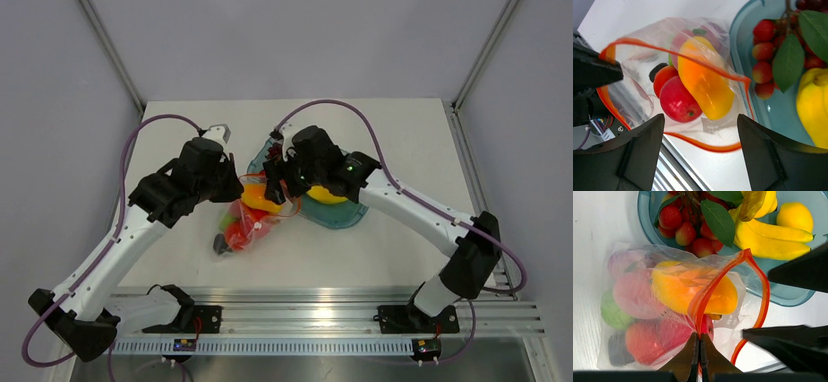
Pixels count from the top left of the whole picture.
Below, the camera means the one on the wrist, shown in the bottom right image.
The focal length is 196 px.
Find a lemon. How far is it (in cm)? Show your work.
Pixel: (796, 215)
Edges: (779, 211), (812, 220)
Size in pixels = √((812 - 779)² + (220 - 211)²) = 34 px
Real size ≈ 7.0 cm
Distance = focal length × real size / size in pixels = 196 × 7.0 / 34 = 40.4 cm
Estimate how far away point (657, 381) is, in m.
0.032
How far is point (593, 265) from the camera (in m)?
0.339
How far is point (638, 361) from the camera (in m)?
0.298
